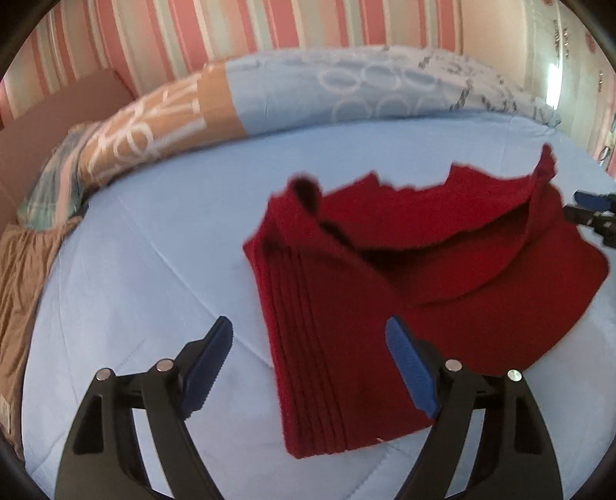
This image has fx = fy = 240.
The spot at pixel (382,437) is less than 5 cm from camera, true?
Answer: Nope.
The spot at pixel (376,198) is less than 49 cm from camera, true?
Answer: Yep.
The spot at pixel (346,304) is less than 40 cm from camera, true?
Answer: Yep.
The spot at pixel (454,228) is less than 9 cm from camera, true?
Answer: Nope.
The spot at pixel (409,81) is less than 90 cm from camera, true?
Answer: Yep.
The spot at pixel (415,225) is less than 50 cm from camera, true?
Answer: Yep.
